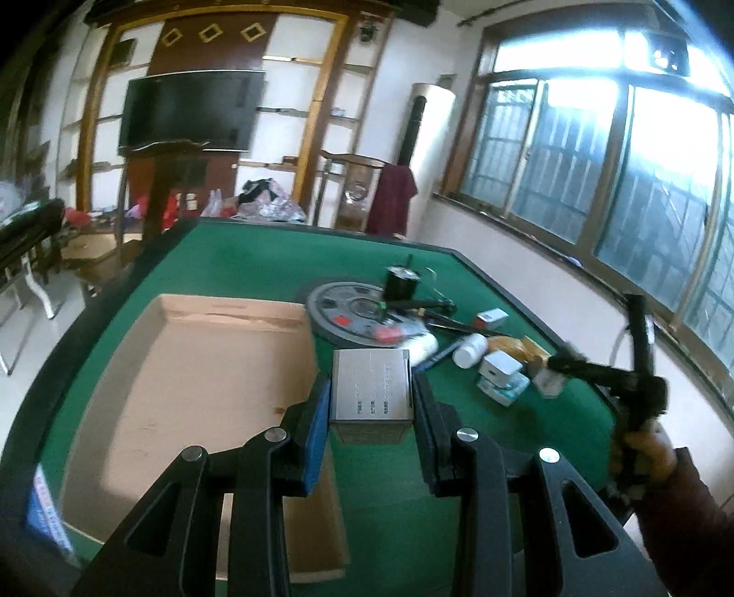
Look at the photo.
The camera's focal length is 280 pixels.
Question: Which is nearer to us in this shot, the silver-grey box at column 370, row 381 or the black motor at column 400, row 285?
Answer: the silver-grey box

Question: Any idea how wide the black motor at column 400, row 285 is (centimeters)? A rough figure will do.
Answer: 6 cm

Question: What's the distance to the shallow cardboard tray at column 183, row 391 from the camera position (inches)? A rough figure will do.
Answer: 9 in

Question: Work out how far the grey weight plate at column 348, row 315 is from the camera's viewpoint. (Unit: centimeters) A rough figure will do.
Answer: 43 cm

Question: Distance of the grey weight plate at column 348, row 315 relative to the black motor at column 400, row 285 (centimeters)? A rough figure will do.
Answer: 11 cm

